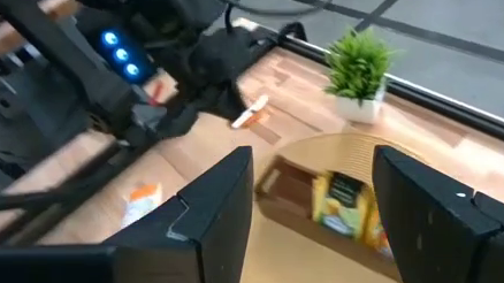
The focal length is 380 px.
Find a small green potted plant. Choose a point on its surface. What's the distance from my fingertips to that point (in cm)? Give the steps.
Where the fingertips would meet: at (321, 164), depth ≈ 10.9 cm
Small green potted plant: at (359, 54), depth ≈ 55.9 cm
Forward = object depth - fingertip depth = 55.9 - 10.9 = 45.0 cm
Right of the fingertips ≈ 10.1 cm
Down from the fingertips ≈ -8.7 cm
Distance = sqrt(forward^2 + right^2 + down^2) = sqrt(45.0^2 + 10.1^2 + (-8.7)^2) = 46.9 cm
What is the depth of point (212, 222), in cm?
6.4
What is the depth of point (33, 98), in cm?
210.9
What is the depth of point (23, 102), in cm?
210.6
